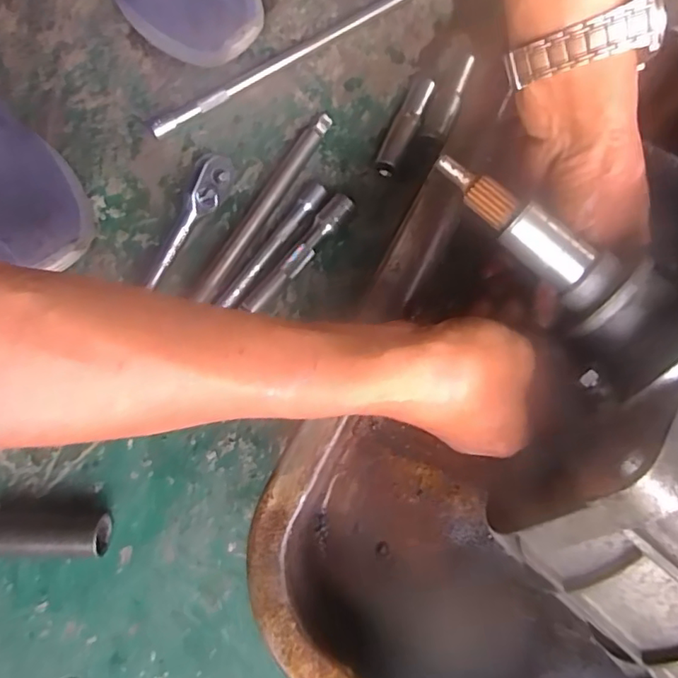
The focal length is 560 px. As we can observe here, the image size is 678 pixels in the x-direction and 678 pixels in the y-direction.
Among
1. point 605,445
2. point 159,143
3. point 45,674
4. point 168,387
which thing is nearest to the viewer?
point 168,387

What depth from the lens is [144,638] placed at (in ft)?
1.19

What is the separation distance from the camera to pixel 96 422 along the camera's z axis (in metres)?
0.20

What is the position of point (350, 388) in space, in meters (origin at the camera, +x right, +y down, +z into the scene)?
(0.005, 0.020, 0.234)

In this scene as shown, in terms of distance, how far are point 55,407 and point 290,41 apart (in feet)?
1.24

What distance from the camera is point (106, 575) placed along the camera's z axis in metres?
0.37

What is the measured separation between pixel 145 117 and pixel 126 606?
358 mm

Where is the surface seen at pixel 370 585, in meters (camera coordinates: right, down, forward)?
(0.019, 0.155, 0.360)

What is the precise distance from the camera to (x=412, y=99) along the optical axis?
0.42m

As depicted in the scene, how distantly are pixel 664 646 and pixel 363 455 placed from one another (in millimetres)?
187

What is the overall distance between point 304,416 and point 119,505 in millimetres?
221

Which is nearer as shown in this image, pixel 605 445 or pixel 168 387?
pixel 168 387

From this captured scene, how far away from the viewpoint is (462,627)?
0.36 m

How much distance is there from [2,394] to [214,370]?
71 millimetres

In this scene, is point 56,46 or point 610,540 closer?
point 610,540

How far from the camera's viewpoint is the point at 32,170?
0.38 metres

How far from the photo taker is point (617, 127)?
27.5 cm

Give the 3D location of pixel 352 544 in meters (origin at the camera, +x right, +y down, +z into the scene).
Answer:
(0.008, 0.132, 0.365)

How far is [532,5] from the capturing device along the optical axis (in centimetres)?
26.5

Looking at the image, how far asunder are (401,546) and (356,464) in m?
0.06

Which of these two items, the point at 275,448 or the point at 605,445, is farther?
the point at 275,448

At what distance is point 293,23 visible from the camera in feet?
1.48

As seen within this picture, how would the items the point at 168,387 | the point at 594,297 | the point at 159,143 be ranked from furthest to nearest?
the point at 159,143
the point at 594,297
the point at 168,387
